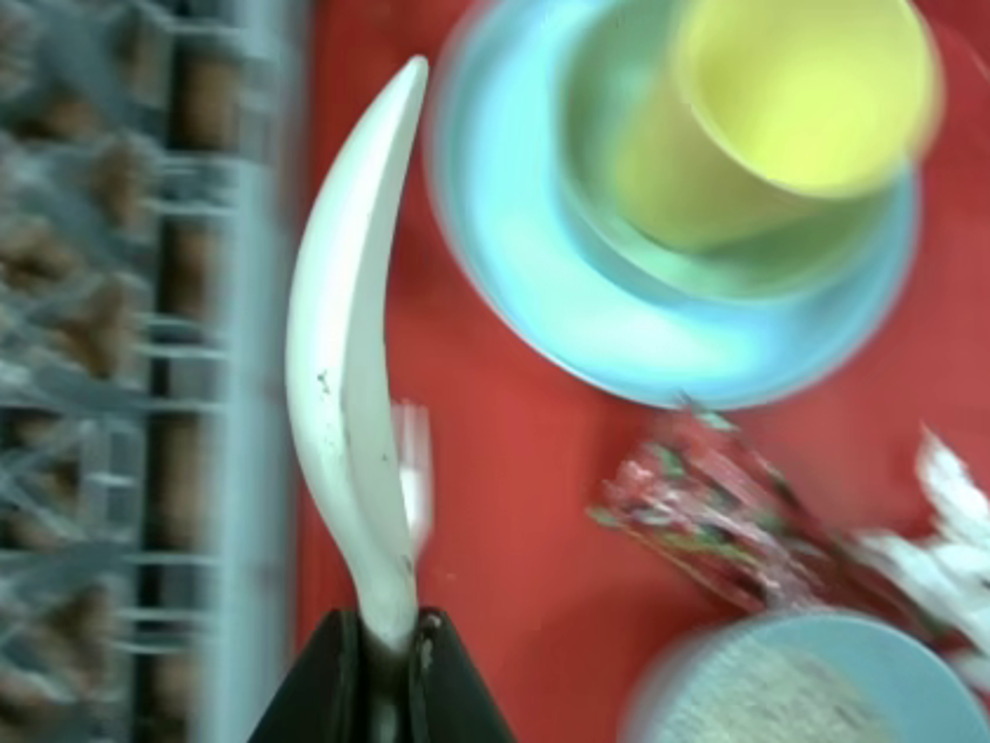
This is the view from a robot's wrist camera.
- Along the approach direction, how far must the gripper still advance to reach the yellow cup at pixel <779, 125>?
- About 15.4 cm
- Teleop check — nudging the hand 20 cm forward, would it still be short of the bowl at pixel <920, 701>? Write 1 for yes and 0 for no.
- 0
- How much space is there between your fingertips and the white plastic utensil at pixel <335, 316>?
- About 4.2 cm
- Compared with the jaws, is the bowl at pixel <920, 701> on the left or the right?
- Right
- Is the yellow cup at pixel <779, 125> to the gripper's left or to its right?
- Right
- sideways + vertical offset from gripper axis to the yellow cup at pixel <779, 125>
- Right by 11.1 cm and up by 4.2 cm
